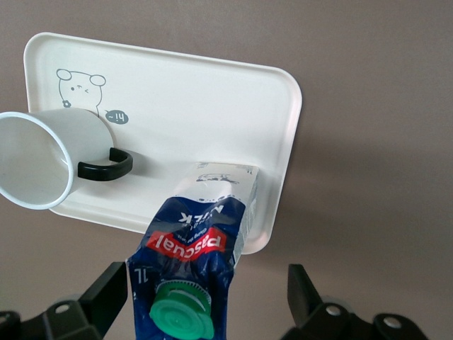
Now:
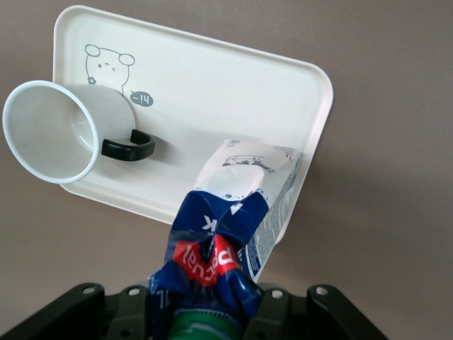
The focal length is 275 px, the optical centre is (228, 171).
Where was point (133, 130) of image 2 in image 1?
[111, 149]
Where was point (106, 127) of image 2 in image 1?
[81, 150]
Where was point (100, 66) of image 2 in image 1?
[73, 89]
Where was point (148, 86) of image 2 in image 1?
[122, 104]
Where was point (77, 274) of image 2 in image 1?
hidden
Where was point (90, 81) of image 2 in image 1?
[66, 105]
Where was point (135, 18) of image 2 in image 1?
[101, 38]
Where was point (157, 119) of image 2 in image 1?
[134, 135]
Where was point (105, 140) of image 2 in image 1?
[80, 163]
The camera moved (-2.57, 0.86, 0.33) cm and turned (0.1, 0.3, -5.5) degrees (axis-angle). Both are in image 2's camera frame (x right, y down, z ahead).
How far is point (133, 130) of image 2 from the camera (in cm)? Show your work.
Same point in image 1: (111, 149)
Lens distortion: small
With the camera's turn undone = (111, 149) rotated by (-0.1, -0.3, 5.5) degrees = (112, 138)
Shift in x = 112 - 133 = -21 px
Pixels from centre = 112 - 228 = -116 px
Depth = (focal length × move right - pixels from centre × move ahead) / shift = (275 × (-2.57) - (-116) × 0.33) / (-21) = (-706.75 - (-38.28)) / (-21) = -668.47 / (-21) = 31.8 cm
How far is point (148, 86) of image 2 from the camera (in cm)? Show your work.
Same point in image 1: (122, 104)
Lens distortion: small
With the camera's turn undone = (122, 104) rotated by (-0.1, -0.3, 5.5) degrees = (127, 94)
Shift in x = 127 - 148 = -21 px
Pixels from centre = 127 - 228 = -101 px
Depth = (focal length × move right - pixels from centre × move ahead) / shift = (275 × (-2.57) - (-101) × 0.33) / (-21) = (-706.75 - (-33.33)) / (-21) = -673.42 / (-21) = 32.1 cm
